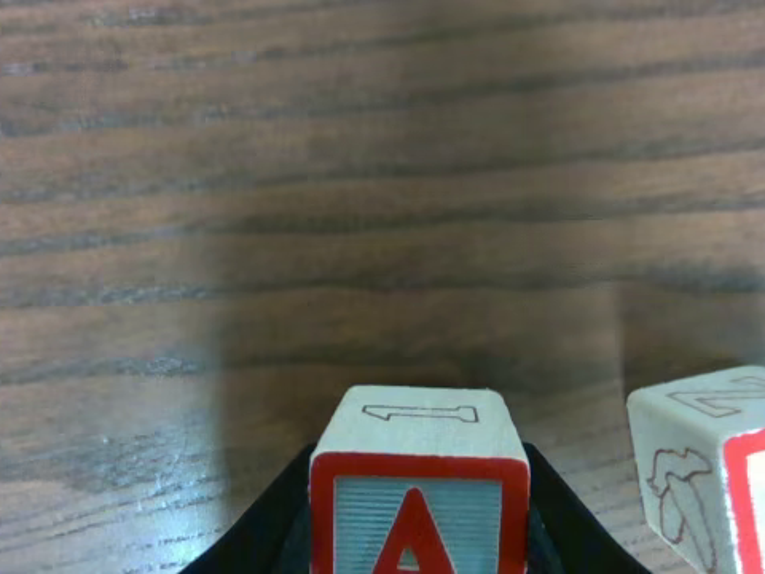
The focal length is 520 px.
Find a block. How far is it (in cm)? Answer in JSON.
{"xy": [418, 459], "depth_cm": 7.1}
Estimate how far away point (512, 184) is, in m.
0.10
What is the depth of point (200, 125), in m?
0.10
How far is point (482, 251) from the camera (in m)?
0.10
